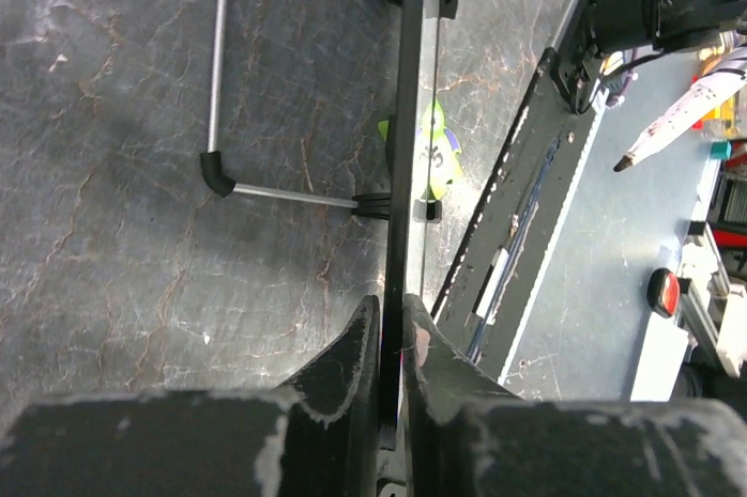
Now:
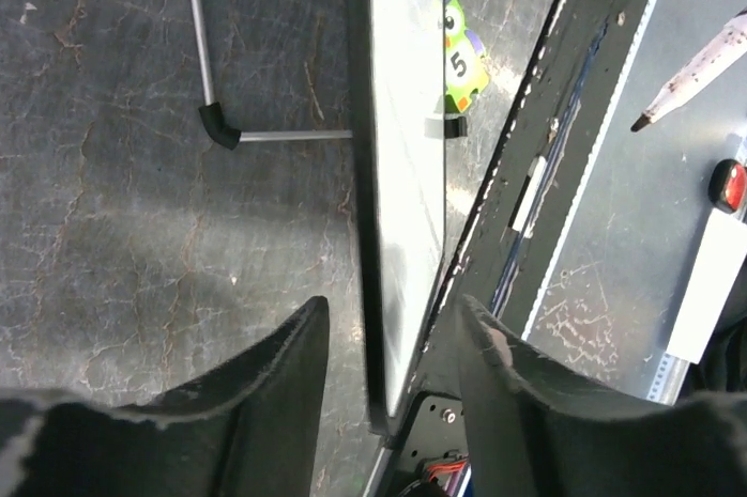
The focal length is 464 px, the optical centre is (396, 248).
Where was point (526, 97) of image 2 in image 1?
[491, 194]
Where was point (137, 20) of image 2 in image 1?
[157, 83]
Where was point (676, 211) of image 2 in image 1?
[621, 312]
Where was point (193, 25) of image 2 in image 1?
[206, 93]
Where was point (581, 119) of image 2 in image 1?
[538, 218]
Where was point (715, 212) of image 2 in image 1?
[654, 316]
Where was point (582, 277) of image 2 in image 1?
[539, 368]
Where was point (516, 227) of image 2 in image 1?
[479, 313]
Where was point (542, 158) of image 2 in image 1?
[504, 250]
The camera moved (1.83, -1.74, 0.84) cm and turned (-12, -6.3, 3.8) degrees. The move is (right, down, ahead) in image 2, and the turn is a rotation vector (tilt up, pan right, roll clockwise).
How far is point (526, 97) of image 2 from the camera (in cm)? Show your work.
Match in image 1: (491, 194)
Lens distortion: small
With the camera's turn undone = (491, 194) rotated by (12, 6.3, -3.8) degrees = (545, 80)
Disparity in x = 545 - 526 = 19 px
Pixels from centre = 545 - 396 = 149 px
Depth = (focal length * move right - pixels from centre * move ahead) / disparity = (464 * 1.83 - 149 * 0.84) / 19 = (849.12 - 125.16) / 19 = 723.96 / 19 = 38.1 cm
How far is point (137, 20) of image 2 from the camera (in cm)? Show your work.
Match in image 1: (157, 83)
Lens distortion: small
With the camera's turn undone = (157, 83) rotated by (12, 6.3, -3.8) degrees = (185, -8)
Disparity in x = 185 - 137 = 48 px
Pixels from centre = 185 - 396 = -211 px
Depth = (focal length * move right - pixels from centre * move ahead) / disparity = (464 * 1.83 - (-211) * 0.84) / 48 = (849.12 - (-177.24)) / 48 = 1026.36 / 48 = 21.4 cm
